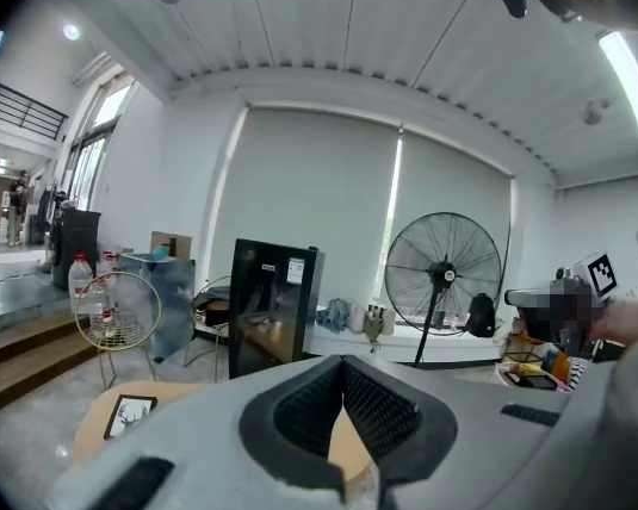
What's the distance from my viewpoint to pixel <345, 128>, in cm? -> 176 centimetres.
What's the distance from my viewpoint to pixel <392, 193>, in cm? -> 175 centimetres.
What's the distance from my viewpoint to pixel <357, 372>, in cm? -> 9 centimetres.
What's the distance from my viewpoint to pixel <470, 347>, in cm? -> 147 centimetres.
